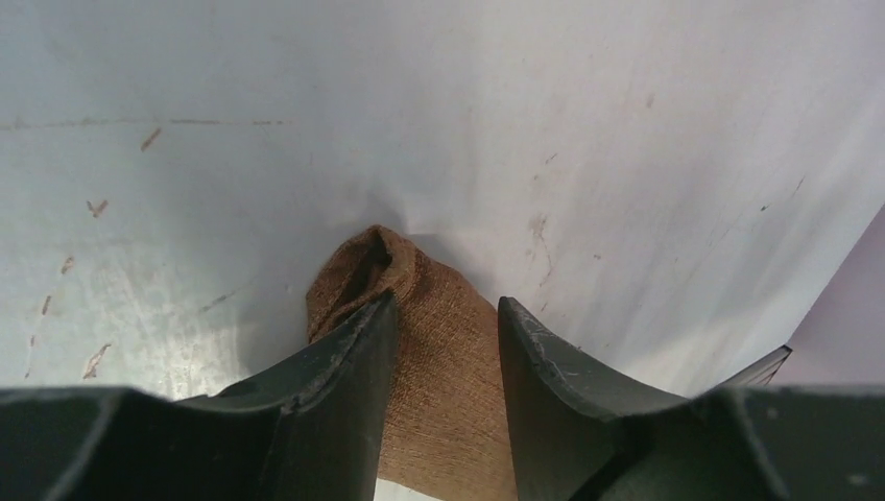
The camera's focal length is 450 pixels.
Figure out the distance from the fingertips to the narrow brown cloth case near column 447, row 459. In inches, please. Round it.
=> Close to 3 in.
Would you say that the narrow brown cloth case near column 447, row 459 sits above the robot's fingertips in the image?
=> No.
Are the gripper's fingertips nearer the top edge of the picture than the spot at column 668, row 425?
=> Yes.
